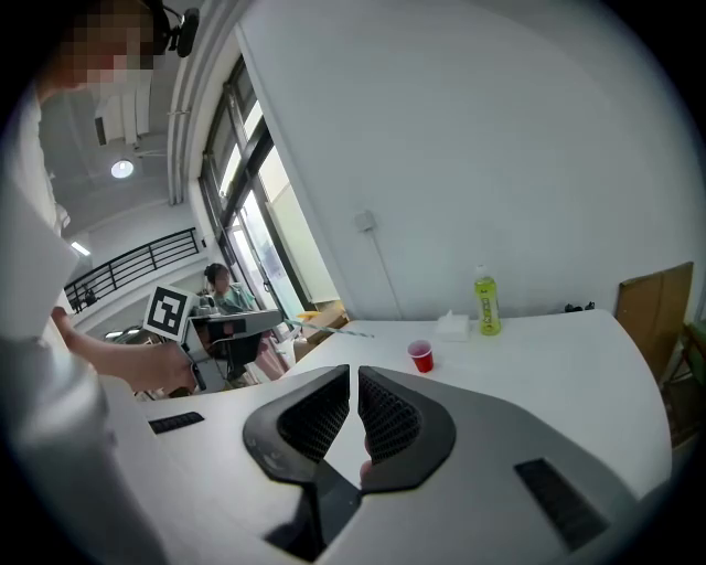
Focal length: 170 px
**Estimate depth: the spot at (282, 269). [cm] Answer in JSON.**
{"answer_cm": 188.1}

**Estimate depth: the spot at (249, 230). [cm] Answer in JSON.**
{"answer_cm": 208.2}

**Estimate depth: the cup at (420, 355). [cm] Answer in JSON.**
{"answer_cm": 40.5}

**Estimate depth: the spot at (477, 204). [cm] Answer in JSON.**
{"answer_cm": 47.8}

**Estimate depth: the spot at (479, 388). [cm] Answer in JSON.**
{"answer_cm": 29.4}

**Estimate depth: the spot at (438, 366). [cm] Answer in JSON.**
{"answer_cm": 41.8}

